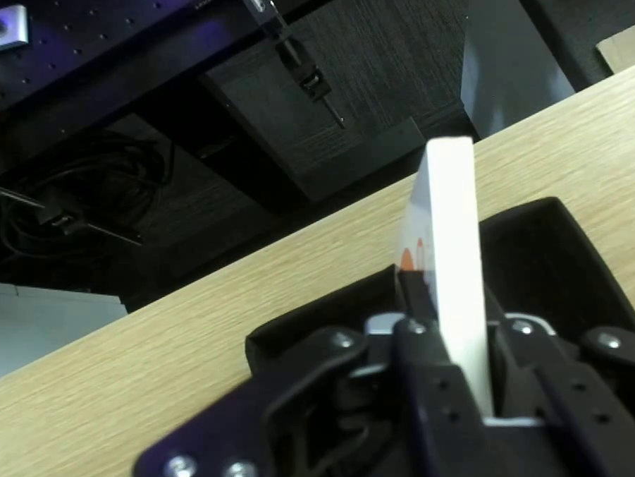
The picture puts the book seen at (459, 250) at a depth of 137 millimeters.
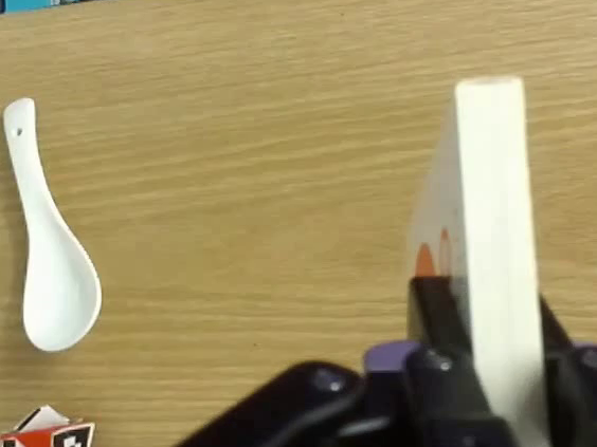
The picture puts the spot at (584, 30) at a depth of 364 millimeters.
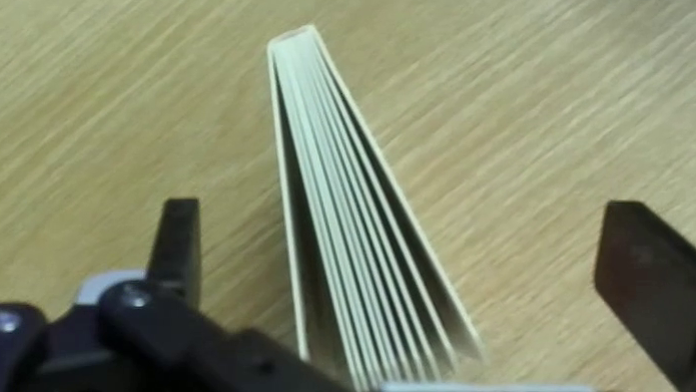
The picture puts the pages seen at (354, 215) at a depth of 173 millimeters.
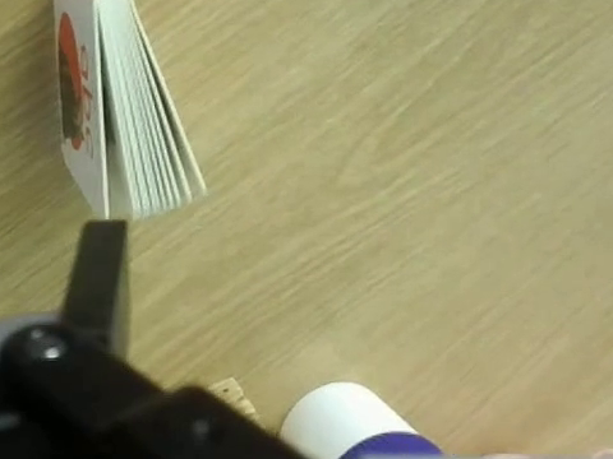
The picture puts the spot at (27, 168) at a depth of 438 millimeters.
